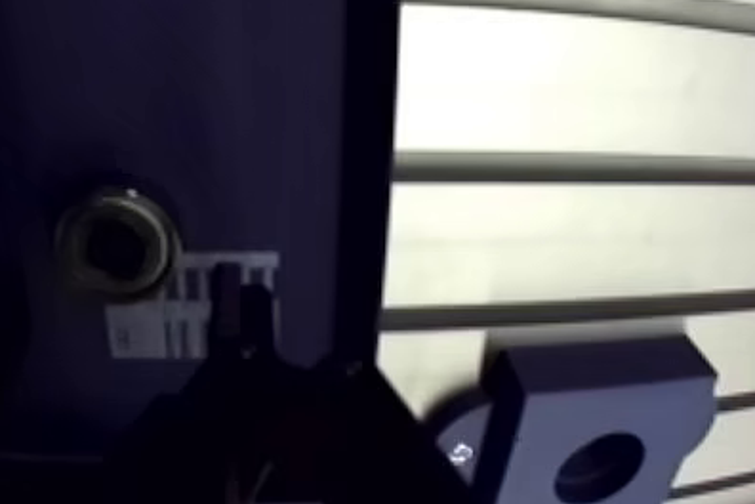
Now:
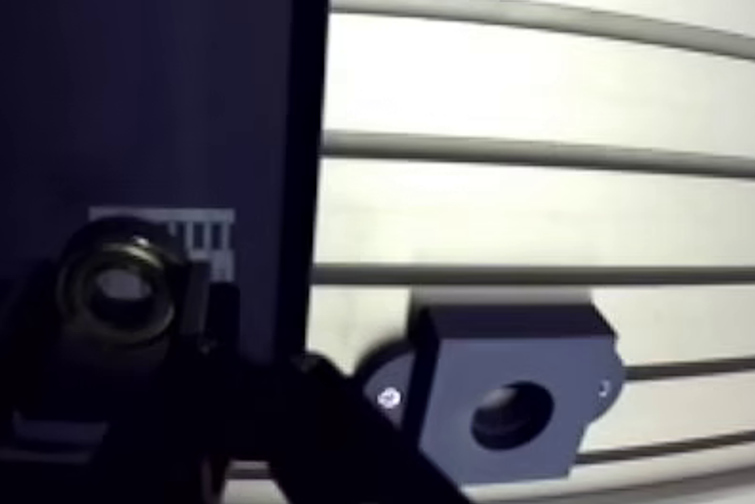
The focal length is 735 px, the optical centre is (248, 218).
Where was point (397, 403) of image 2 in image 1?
[469, 458]
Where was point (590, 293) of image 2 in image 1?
[683, 323]
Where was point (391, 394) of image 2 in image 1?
[464, 449]
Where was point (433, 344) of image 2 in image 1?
[517, 399]
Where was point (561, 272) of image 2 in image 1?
[653, 302]
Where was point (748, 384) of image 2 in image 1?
out of view
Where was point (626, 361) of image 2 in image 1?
[718, 393]
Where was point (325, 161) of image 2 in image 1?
[388, 187]
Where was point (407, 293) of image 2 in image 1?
[482, 335]
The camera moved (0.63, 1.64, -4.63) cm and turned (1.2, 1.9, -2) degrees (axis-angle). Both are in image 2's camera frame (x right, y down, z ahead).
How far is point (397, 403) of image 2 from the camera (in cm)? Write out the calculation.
Match in image 1: (469, 458)
Lens distortion: too large to triangulate
Depth by eye ~ 27.8 cm
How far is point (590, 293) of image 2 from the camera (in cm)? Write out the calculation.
Match in image 1: (683, 323)
Lens distortion: too large to triangulate
Depth by eye ~ 27.4 cm
